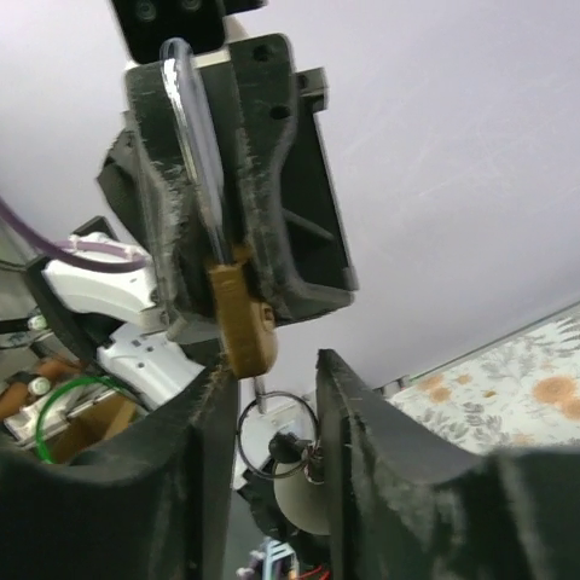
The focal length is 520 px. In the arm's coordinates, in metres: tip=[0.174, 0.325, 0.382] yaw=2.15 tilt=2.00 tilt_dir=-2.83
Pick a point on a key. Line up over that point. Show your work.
Key: pixel (283, 448)
Spot straight below the gripper: (277, 360)
Error right in the picture ≈ -0.127 m
Error up in the picture ≈ 0.283 m (measured parallel to the ground, though from here the point appears below the landing spot)
Picture right, in the arm's axes = (cos(yaw), sin(yaw)) = (cos(2.15), sin(2.15)) = (-0.547, 0.837)
Picture up, in the arm's axes = (-sin(yaw), cos(yaw)) = (-0.837, -0.547)
Move = error right · picture right + error up · picture up = -0.127 · (-0.547, 0.837) + 0.283 · (-0.837, -0.547) = (-0.167, -0.261) m
New position = tip + move = (0.174, 0.325) + (-0.167, -0.261) = (0.007, 0.064) m
Distance to move = √((-0.167)² + (-0.261)²) = 0.310 m
Lined up already (within 0.02 m)? 0.310 ≥ 0.02, so no
